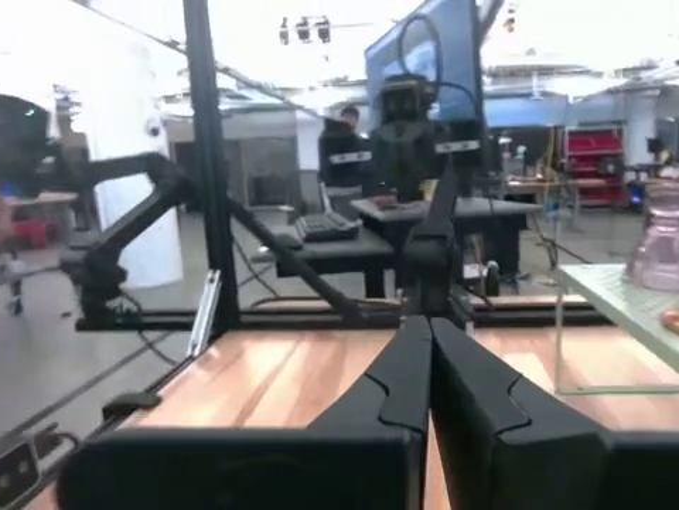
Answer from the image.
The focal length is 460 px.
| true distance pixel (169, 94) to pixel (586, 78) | 3.95 metres |
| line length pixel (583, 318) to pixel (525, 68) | 4.48 metres |
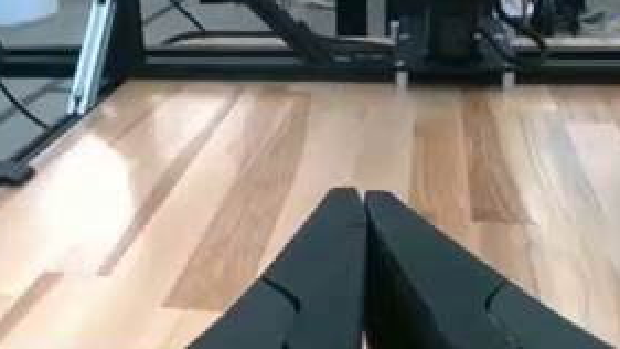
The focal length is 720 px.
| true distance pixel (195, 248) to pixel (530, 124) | 0.32 metres |
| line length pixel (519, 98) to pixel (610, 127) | 0.09 metres |
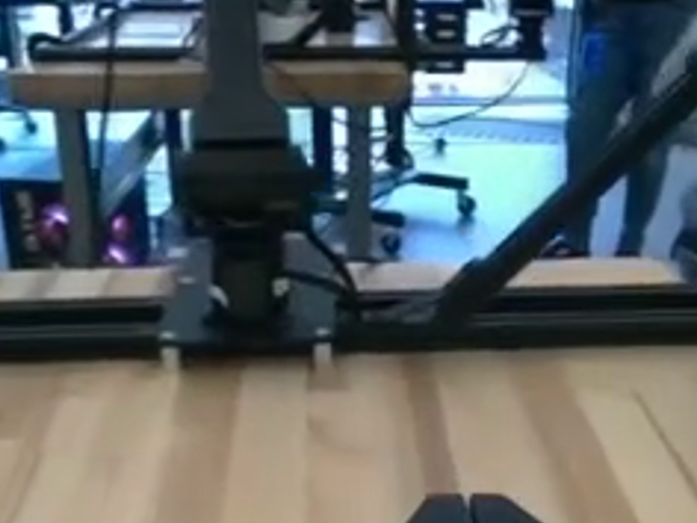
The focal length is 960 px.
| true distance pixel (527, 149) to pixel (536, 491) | 4.04 metres |
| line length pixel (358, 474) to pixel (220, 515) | 0.09 metres |
